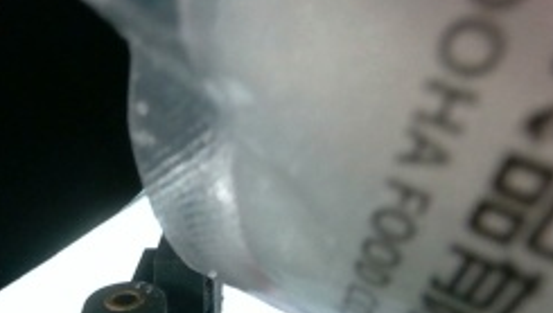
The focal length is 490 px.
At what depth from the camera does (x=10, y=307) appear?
0.345 m

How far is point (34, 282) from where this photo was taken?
0.358 metres

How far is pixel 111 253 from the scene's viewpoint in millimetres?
359

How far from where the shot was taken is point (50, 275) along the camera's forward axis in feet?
1.175

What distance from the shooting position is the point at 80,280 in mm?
345

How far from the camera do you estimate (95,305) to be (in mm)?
75

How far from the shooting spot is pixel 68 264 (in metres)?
0.361
